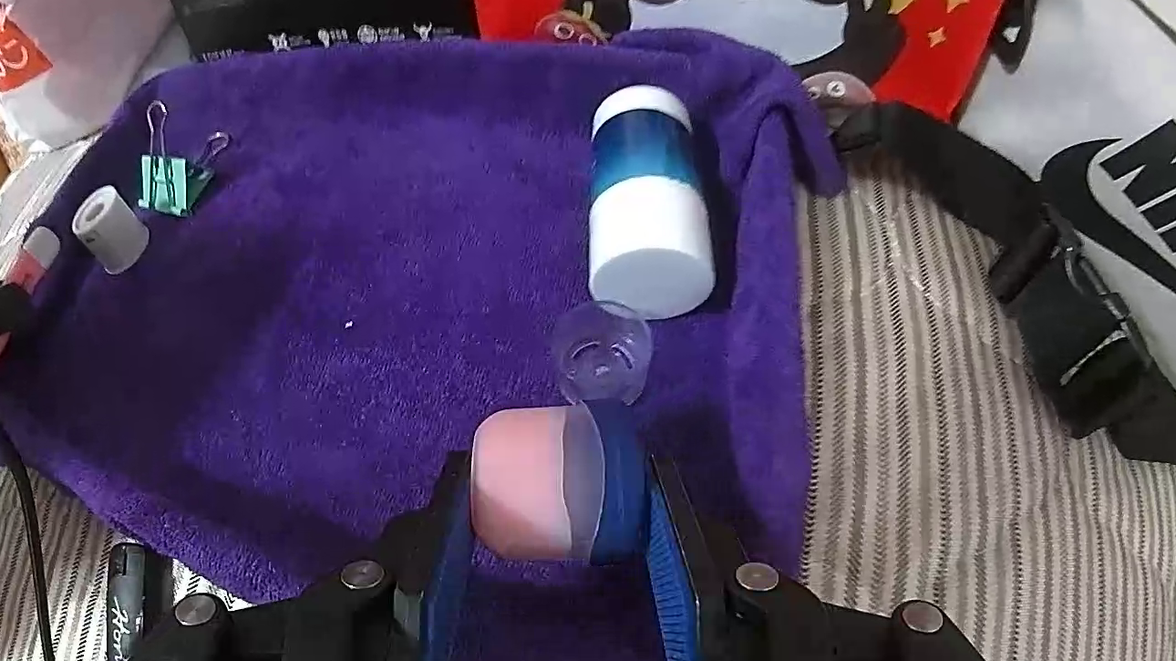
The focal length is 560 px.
The width across the blue-and-white bottle works out to 3.4 centimeters.
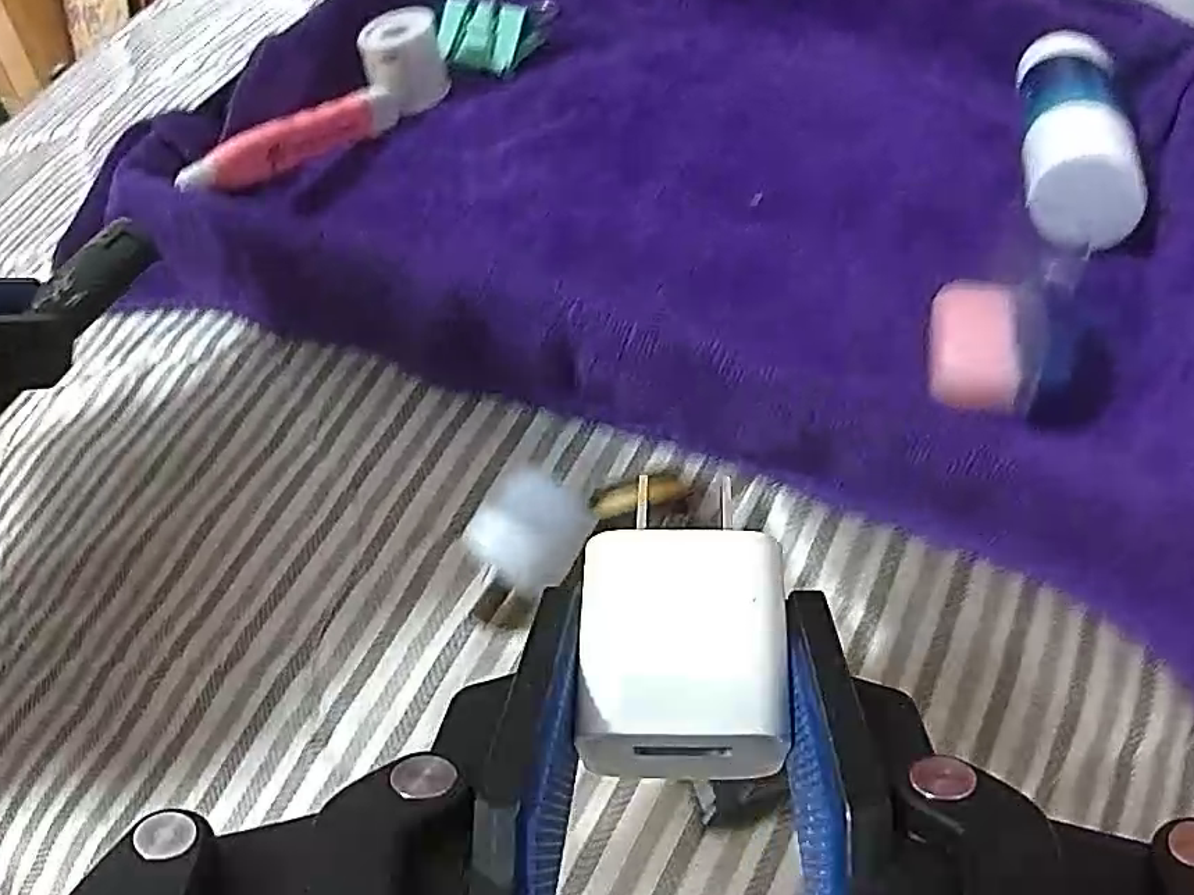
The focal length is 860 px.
The width across the white USB charger works out to 2.6 centimeters.
